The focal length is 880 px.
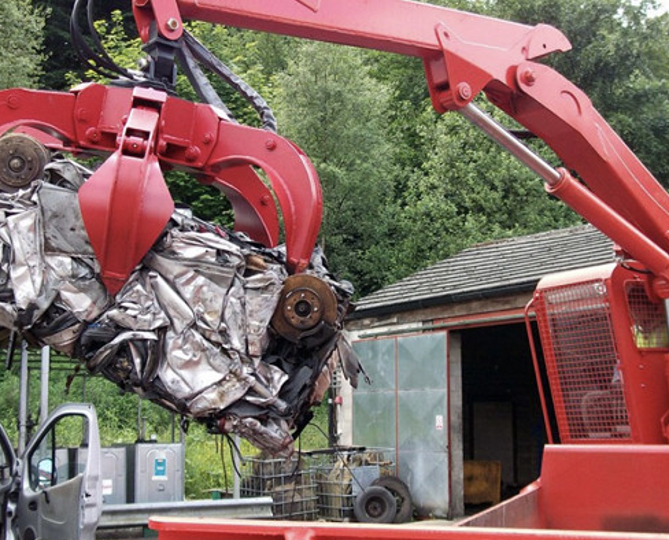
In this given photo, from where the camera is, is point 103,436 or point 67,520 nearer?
point 67,520

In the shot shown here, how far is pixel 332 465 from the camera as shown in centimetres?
1529

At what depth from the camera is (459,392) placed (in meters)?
15.1

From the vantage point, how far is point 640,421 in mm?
5176

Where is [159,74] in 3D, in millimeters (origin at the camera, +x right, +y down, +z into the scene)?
(-912, -1019, 4637)

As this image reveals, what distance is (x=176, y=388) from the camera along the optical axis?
419cm

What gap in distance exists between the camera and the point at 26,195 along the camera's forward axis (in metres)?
4.41

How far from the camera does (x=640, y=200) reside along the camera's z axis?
544 centimetres

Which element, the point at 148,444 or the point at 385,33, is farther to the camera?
the point at 148,444

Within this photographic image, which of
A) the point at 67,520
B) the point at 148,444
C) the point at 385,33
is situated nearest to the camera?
the point at 385,33

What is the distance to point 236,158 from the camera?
4774 millimetres

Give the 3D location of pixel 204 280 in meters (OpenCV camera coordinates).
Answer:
(-0.64, 0.05, 4.39)

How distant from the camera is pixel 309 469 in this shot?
580 inches

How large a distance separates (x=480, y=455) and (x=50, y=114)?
16.4m

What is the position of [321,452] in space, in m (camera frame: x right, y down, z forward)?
(-0.22, 3.10, 14.89)

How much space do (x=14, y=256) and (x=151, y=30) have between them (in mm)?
1399

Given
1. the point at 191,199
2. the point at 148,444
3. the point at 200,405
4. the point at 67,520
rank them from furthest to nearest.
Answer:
the point at 191,199 > the point at 148,444 > the point at 67,520 > the point at 200,405

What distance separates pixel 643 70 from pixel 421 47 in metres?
26.7

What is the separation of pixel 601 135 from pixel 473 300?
29.9 ft

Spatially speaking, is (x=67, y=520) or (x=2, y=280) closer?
(x=2, y=280)

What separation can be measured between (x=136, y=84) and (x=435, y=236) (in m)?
22.0

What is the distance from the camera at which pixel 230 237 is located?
4664 mm

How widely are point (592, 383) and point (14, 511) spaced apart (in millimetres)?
5771
